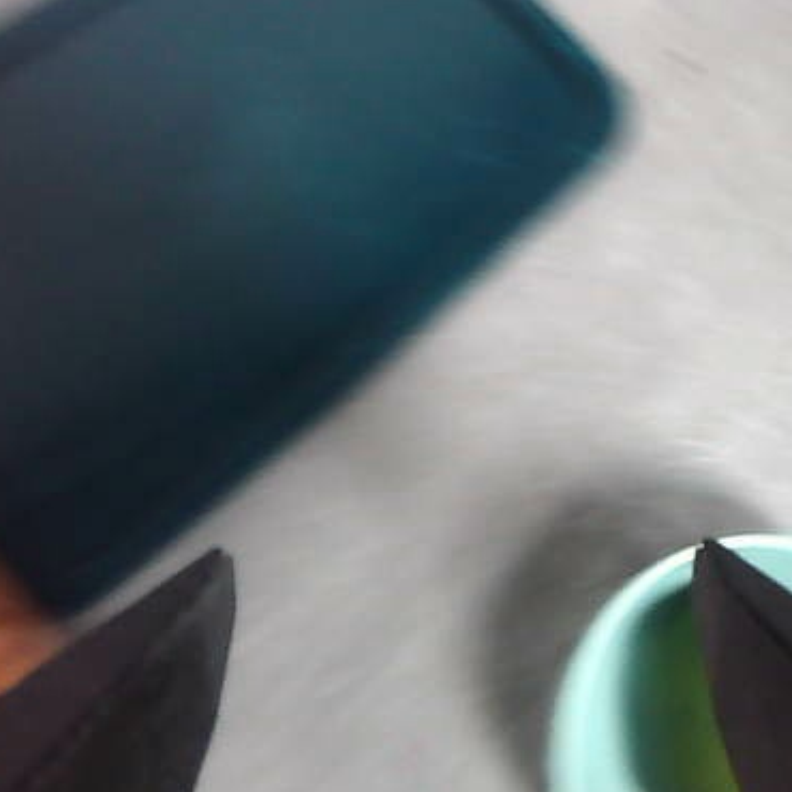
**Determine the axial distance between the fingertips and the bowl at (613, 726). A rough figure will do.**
Something like 13 centimeters.

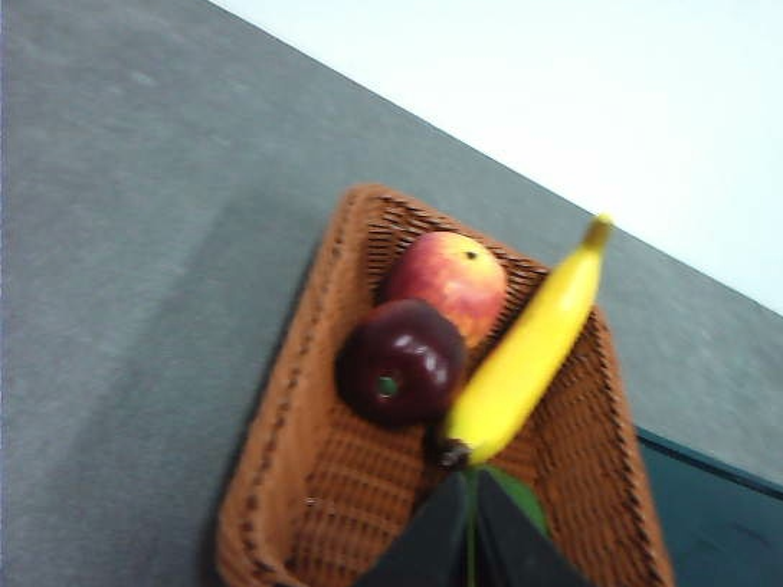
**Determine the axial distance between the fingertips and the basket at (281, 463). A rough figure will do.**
Something like 10 centimeters.

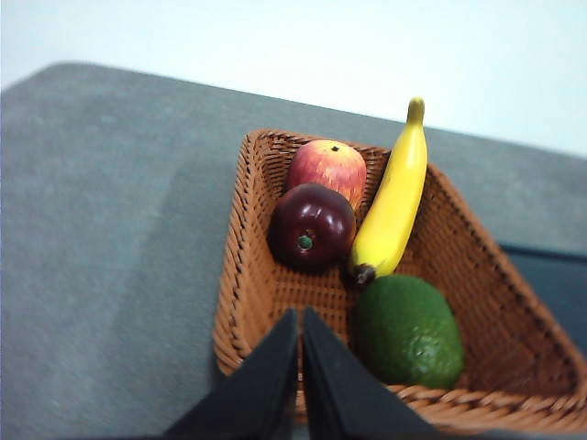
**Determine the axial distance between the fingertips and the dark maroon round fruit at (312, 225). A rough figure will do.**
Something like 17 centimeters.

